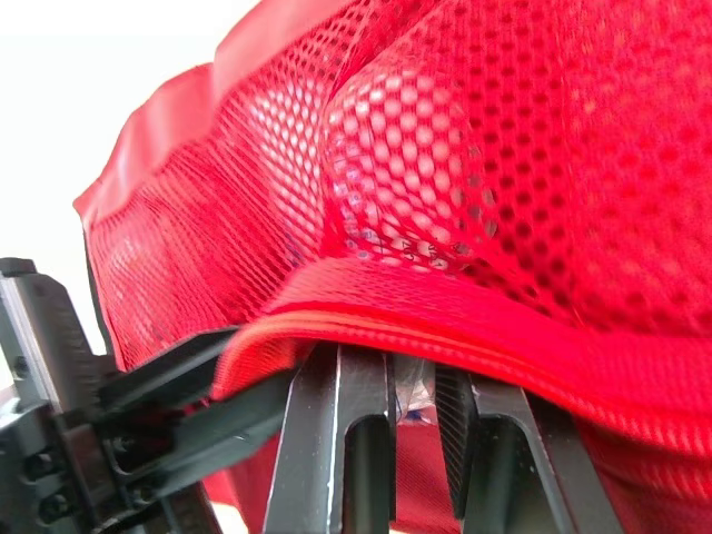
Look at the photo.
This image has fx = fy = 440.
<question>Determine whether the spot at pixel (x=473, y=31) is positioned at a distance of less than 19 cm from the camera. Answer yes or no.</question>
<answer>Yes</answer>
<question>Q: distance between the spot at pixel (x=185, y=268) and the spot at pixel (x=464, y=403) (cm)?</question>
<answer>Approx. 13.7 cm</answer>
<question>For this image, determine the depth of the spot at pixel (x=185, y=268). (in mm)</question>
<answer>Approx. 171 mm</answer>
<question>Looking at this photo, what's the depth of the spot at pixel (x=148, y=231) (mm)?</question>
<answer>Approx. 186 mm</answer>
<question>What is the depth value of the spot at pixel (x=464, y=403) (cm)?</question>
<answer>Approx. 6.4 cm</answer>
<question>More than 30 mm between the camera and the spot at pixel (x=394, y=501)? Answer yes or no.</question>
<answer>Yes</answer>
